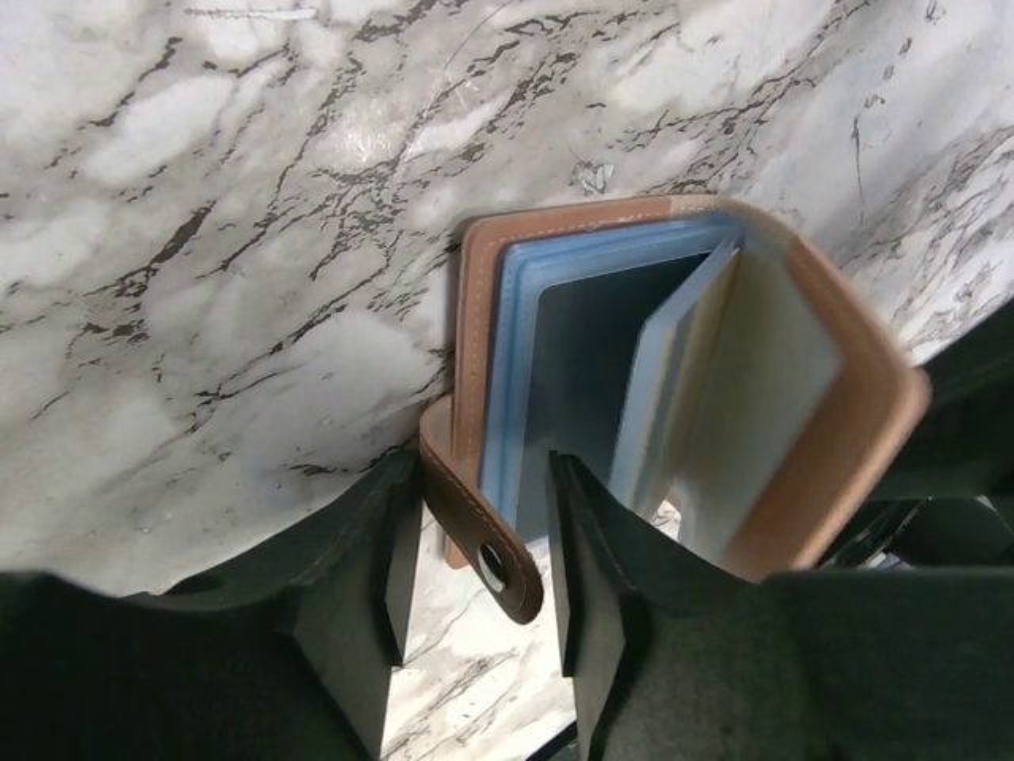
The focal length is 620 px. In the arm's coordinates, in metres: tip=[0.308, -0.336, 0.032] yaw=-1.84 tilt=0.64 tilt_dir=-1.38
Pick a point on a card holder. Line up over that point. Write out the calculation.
Card holder: pixel (789, 405)
Going straight down, the gripper lands at: (470, 452)
Offset right in the picture ≈ 0.061 m
Offset up in the picture ≈ 0.016 m
Picture right, in the arm's axes = (cos(yaw), sin(yaw)) = (cos(-1.84), sin(-1.84)) = (-0.266, -0.964)
Picture up, in the arm's axes = (-sin(yaw), cos(yaw)) = (0.964, -0.266)
Move = offset right * picture right + offset up * picture up = 0.061 * (-0.266, -0.964) + 0.016 * (0.964, -0.266) = (-0.001, -0.063) m
New position = tip + move = (0.308, -0.336) + (-0.001, -0.063) = (0.307, -0.399) m
Distance to move = sqrt((-0.001)^2 + (-0.063)^2) = 0.063 m
Lined up already (within 0.02 m)? 0.063 >= 0.02, so no
